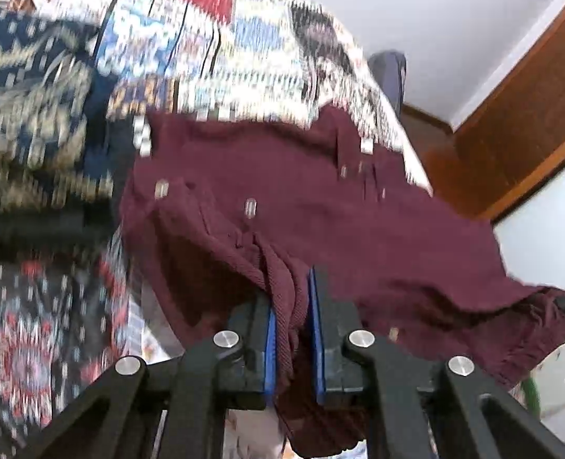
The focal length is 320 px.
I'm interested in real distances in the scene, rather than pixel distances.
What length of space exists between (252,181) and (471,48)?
197.0 centimetres

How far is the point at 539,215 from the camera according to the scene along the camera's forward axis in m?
0.988

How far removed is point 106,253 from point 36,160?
0.118 meters

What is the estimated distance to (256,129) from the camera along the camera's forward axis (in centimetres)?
35.9

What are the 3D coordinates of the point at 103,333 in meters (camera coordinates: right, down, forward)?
(-0.144, 0.088, 0.222)

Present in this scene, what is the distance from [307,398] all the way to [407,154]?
652mm

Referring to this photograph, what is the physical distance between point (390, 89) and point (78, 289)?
1.606 meters

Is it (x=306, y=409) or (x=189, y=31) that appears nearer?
(x=306, y=409)

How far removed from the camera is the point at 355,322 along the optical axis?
88 mm

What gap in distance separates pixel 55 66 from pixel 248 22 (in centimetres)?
50.0

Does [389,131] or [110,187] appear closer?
[110,187]

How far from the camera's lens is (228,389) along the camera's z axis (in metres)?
0.069

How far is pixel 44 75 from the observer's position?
7.26 inches

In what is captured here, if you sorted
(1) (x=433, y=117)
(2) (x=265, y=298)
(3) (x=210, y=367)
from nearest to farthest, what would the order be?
(3) (x=210, y=367), (2) (x=265, y=298), (1) (x=433, y=117)

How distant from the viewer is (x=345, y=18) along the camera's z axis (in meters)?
1.308

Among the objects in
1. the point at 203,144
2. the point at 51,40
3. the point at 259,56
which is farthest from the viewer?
the point at 259,56

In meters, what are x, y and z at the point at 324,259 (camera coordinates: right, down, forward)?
(0.040, 0.028, 0.301)

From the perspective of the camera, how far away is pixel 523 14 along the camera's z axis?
1.228 metres

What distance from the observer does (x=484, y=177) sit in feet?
5.920

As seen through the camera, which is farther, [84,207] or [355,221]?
[355,221]

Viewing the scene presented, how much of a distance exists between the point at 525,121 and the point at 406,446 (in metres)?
2.179

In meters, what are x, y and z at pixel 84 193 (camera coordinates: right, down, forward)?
(-0.148, -0.023, 0.207)

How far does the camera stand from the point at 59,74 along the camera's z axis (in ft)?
0.613
